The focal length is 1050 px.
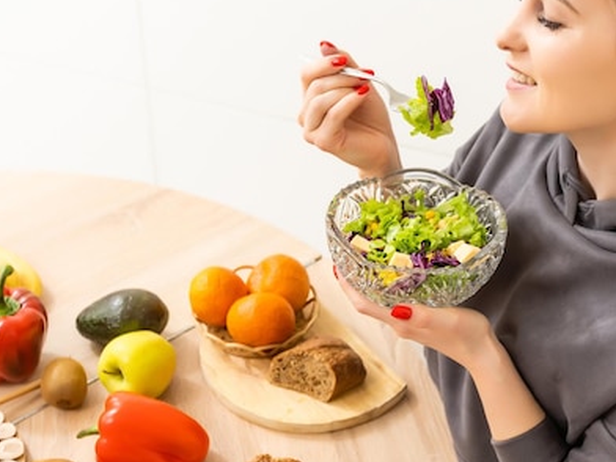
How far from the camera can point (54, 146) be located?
3.04 meters

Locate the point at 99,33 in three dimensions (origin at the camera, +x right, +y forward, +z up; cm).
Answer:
(-54, 274, 51)

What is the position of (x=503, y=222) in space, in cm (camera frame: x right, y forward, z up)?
(25, 134, 1)

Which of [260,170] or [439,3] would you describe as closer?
[439,3]

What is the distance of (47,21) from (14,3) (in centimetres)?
10

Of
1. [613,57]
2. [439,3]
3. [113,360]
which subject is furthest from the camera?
[439,3]

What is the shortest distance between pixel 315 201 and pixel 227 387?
4.59 ft

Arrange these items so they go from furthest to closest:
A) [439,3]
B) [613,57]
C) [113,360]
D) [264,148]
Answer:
[264,148], [439,3], [113,360], [613,57]

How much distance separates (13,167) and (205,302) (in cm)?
186

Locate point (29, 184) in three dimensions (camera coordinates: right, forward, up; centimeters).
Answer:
(-48, 181, 8)

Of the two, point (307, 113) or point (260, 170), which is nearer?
point (307, 113)

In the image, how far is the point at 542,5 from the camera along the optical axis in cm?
119

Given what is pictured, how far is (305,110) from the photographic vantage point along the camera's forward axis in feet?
4.70

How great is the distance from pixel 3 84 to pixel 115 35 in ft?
1.46

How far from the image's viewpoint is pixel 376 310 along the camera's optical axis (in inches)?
51.7

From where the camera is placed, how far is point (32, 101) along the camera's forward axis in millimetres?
2963

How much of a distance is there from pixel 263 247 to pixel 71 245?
1.00 ft

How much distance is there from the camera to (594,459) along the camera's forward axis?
1.29m

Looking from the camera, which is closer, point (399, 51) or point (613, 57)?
point (613, 57)

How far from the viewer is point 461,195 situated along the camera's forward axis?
1.39 metres

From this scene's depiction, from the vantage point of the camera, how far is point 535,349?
1370 millimetres

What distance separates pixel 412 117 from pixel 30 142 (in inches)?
75.8

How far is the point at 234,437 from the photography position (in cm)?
139
